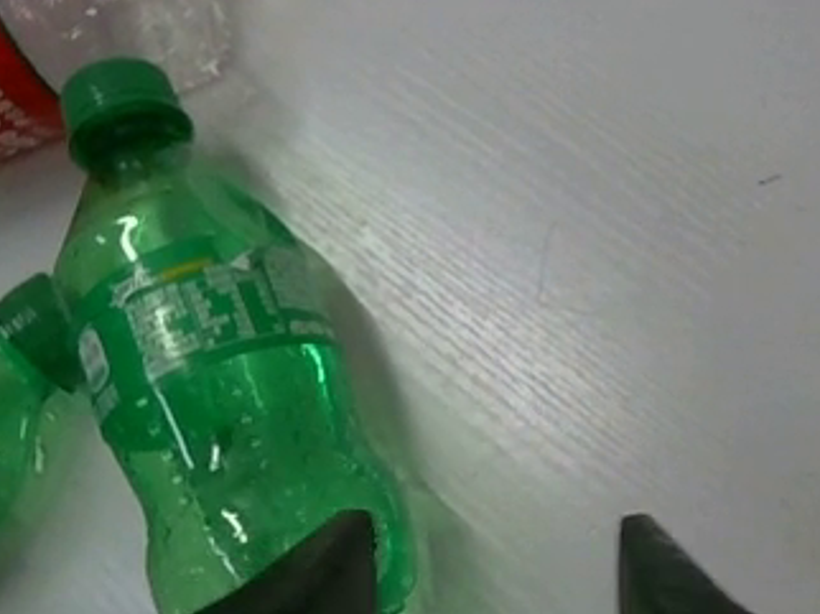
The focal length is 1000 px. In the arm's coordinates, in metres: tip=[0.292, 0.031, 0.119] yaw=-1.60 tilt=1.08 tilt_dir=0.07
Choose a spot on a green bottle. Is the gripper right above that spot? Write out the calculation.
Green bottle: at (205, 403)
Spot straight below the gripper: (586, 568)
Offset right in the image ≈ -0.077 m
Offset up in the image ≈ 0.033 m
Image right, in the arm's axes = (cos(yaw), sin(yaw)) = (cos(-1.60), sin(-1.60)) = (-0.029, -1.000)
Image up, in the arm's axes = (-sin(yaw), cos(yaw)) = (1.000, -0.029)
Move = offset right × image right + offset up × image up = -0.077 × (-0.029, -1.000) + 0.033 × (1.000, -0.029) = (0.035, 0.076) m
Target = tip + move = (0.292, 0.031) + (0.035, 0.076) = (0.327, 0.107) m
Distance to move = √(0.035² + 0.076²) = 0.084 m
Lined up (within 0.02 m)? 0.084 ≥ 0.02, so no
